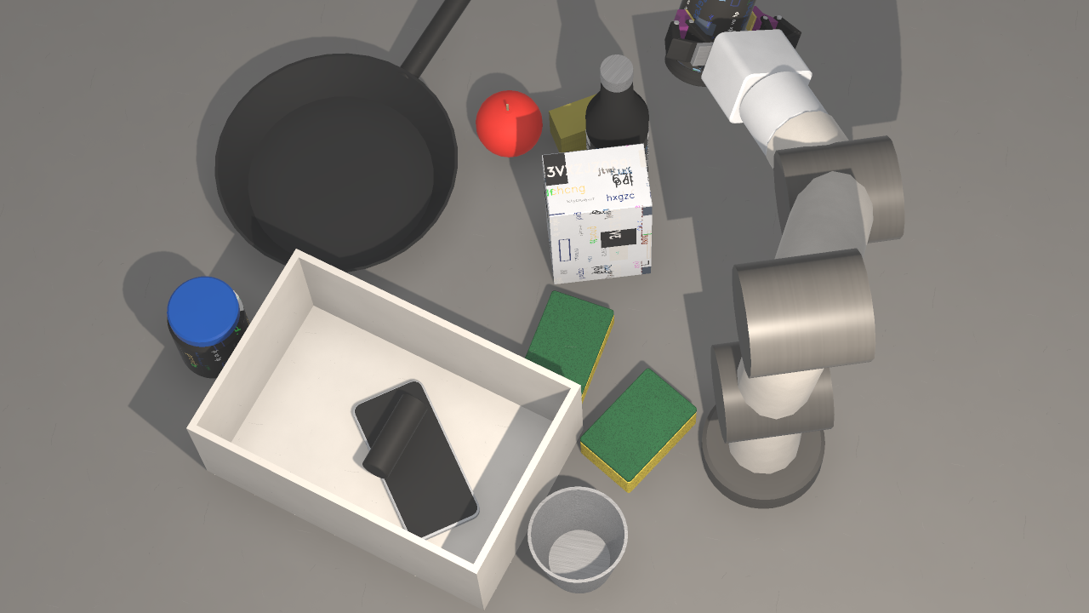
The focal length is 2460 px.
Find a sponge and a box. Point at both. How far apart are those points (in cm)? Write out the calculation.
Sponge: at (638, 430), depth ≈ 230.6 cm
Box: at (598, 213), depth ≈ 226.6 cm
Difference in the image plane ≈ 20.5 cm
Depth difference = 230.6 − 226.6 = 4.0 cm
Total distance = √(difference in the image plane² + depth difference²) = √(20.5² + 4.0²) = 20.9 cm
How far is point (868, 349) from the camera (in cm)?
186.0
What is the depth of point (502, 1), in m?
2.532
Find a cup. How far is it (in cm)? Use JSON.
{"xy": [578, 538], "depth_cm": 230.4}
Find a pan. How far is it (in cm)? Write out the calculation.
Pixel: (340, 156)
Edge pixels: (326, 54), (405, 250)
Size in the image = √((405 − 326)² + (250 − 54)²) = 211 px
True size ≈ 22.2 cm
Depth = focal length × true size / size in the image = 2460 × 22.2 / 211 = 258.8 cm
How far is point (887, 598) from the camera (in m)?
2.277
